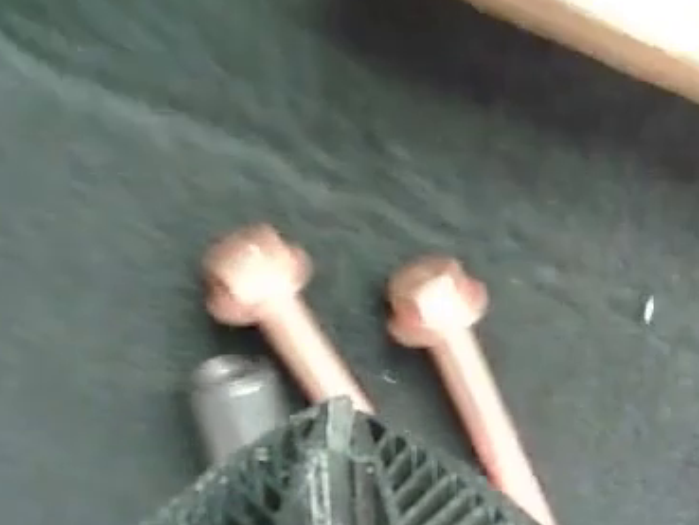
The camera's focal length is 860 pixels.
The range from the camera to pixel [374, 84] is 15.1 cm.
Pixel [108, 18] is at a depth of 14.5 cm.
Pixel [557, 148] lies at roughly 15.4 cm from the camera.
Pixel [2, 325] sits 15.7 cm from the camera.
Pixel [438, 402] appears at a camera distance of 16.9 cm.
